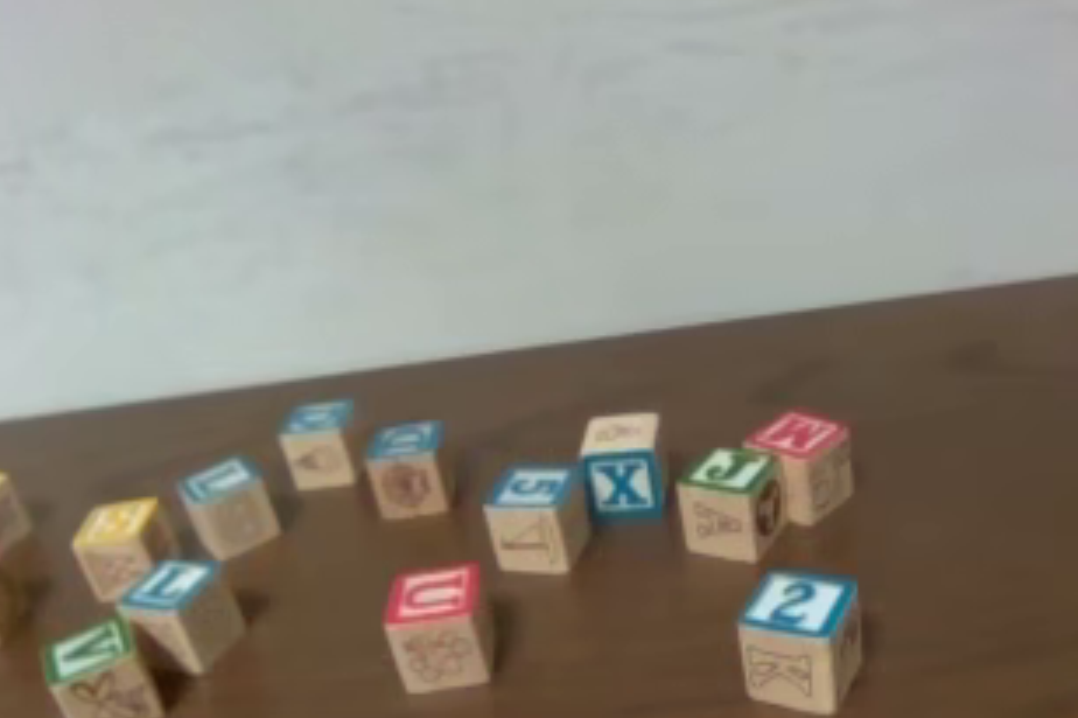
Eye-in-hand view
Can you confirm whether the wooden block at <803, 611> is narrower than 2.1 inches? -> yes
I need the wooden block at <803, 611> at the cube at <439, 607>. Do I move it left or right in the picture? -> left
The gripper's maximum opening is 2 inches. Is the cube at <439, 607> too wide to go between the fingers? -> no
